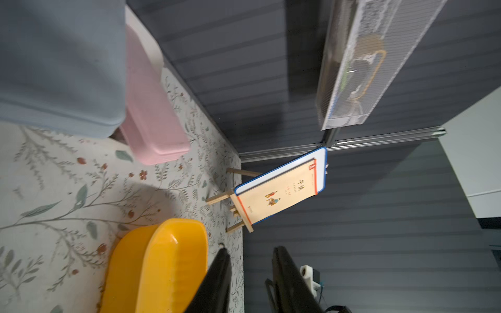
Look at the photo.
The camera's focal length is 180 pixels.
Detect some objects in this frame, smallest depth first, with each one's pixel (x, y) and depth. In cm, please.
- pink plastic container: [151, 127]; 20.6 cm
- clear plastic box: [368, 42]; 27.1 cm
- yellow plastic container: [161, 268]; 30.2 cm
- small whiteboard: [320, 154]; 51.0 cm
- wooden easel: [237, 210]; 51.6 cm
- book: [276, 194]; 55.0 cm

